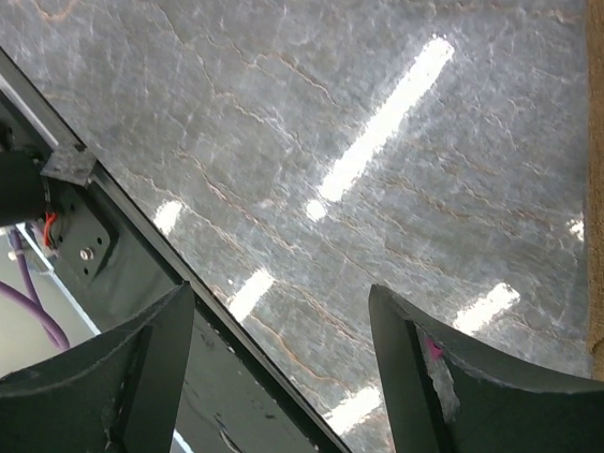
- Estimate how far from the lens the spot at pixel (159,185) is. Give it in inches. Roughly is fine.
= 12
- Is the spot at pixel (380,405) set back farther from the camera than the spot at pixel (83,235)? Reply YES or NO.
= NO.
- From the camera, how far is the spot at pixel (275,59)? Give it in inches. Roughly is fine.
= 9
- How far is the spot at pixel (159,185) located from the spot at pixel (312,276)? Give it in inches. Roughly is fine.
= 5
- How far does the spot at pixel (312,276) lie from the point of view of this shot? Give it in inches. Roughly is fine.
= 10
